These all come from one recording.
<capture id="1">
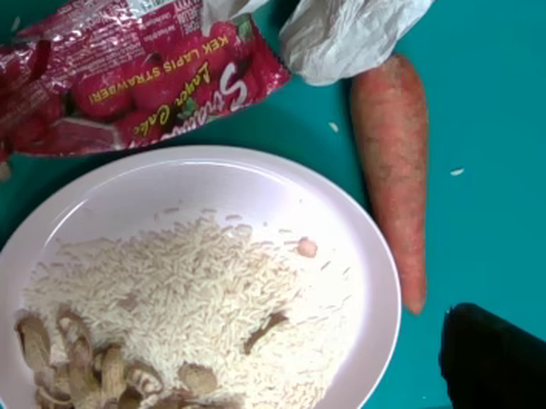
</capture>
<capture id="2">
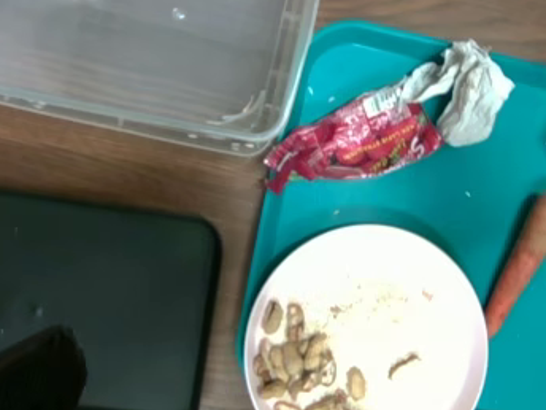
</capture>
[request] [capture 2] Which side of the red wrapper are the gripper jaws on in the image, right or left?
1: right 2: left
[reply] 2: left
